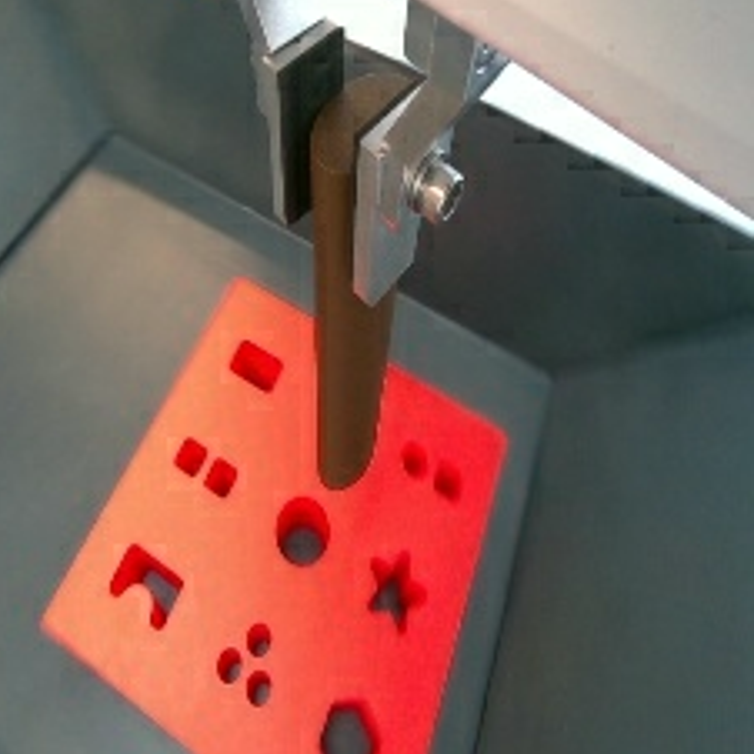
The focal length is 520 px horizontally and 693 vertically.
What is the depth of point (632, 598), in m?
0.317
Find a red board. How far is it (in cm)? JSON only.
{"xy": [181, 595], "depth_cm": 32.2}
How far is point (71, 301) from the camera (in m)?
0.467
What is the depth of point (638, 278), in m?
0.381
